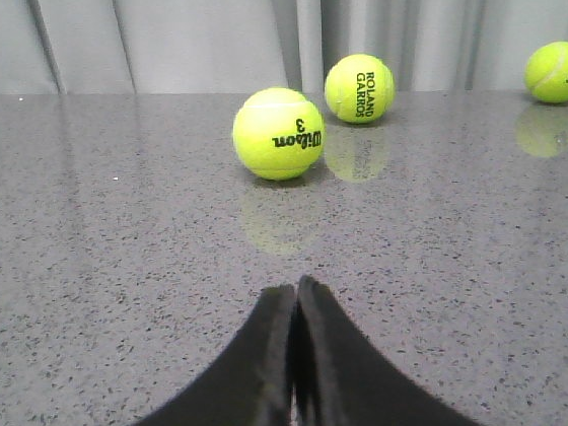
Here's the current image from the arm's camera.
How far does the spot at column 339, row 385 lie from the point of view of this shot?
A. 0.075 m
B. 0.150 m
A
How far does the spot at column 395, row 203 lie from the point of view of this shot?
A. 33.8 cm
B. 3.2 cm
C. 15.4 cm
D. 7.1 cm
A
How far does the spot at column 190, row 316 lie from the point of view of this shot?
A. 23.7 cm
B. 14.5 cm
A
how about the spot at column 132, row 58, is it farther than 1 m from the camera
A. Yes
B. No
B
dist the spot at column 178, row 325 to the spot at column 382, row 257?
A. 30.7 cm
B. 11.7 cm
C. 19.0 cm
B
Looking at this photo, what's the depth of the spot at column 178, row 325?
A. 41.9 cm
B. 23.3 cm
B
